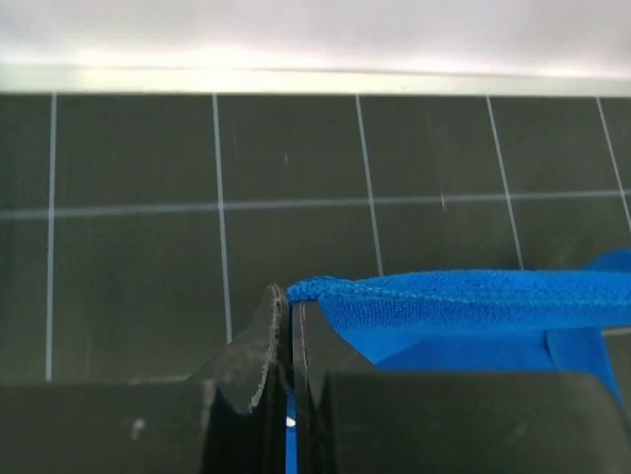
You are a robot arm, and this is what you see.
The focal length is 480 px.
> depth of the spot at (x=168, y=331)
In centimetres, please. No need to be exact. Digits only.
29
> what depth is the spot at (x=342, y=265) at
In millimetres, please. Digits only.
323
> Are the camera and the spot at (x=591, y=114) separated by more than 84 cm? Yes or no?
no
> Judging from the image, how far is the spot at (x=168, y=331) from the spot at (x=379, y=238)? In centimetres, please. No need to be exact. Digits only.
15
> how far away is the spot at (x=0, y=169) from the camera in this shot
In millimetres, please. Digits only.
291
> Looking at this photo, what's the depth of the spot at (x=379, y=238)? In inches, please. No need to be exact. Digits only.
13
